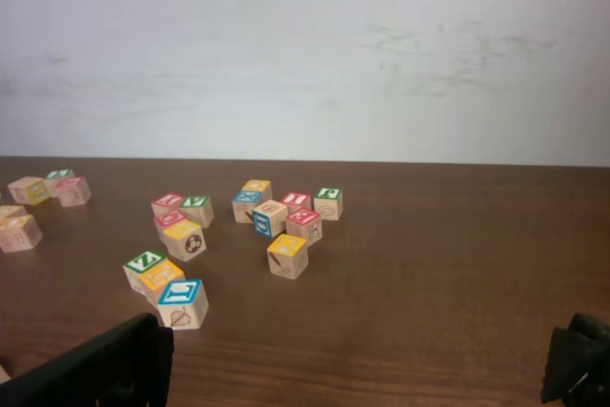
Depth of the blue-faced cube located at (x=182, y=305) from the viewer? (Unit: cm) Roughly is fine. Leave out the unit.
30
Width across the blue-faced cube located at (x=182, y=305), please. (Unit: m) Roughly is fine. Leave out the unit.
0.04
